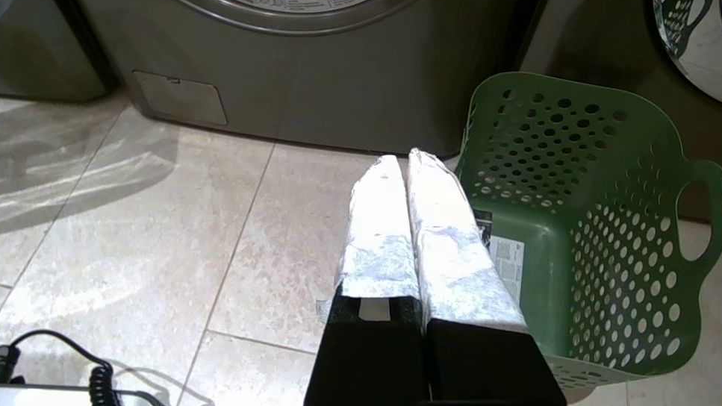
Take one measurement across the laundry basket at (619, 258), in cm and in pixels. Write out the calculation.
True span ≈ 39.3 cm
Endpoints: (549, 77), (664, 373)
Apparent span = sqrt((664 - 549)^2 + (373 - 77)^2) = 318 px
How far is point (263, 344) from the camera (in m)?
0.772
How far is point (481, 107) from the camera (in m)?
0.686
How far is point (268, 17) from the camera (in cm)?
72.7
